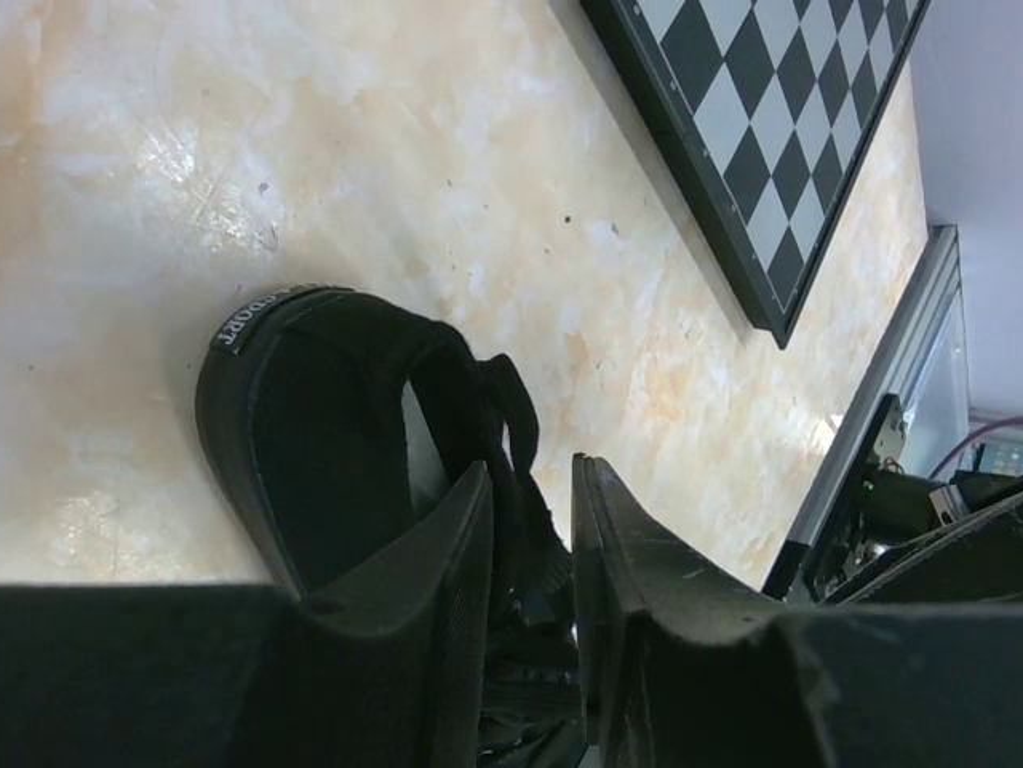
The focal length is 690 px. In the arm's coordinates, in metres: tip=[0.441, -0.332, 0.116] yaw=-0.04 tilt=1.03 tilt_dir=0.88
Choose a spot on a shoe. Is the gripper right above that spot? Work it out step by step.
Shoe: at (352, 407)
Going straight down, the gripper lands at: (325, 418)
Gap right in the picture ≈ -0.024 m, ignoring height (the point only appears right of the landing spot because of the viewpoint)
Gap up in the picture ≈ 0.012 m
Picture right, in the arm's axes = (cos(yaw), sin(yaw)) = (cos(-0.04), sin(-0.04)) = (0.999, -0.040)
Picture up, in the arm's axes = (-sin(yaw), cos(yaw)) = (0.040, 0.999)
Move = gap right * picture right + gap up * picture up = -0.024 * (0.999, -0.040) + 0.012 * (0.040, 0.999) = (-0.023, 0.013) m
Goal = tip + move = (0.441, -0.332) + (-0.023, 0.013) = (0.418, -0.319) m
Distance to move = sqrt((-0.023)^2 + 0.013^2) = 0.026 m
Lined up (within 0.02 m)? 0.026 >= 0.02, so no
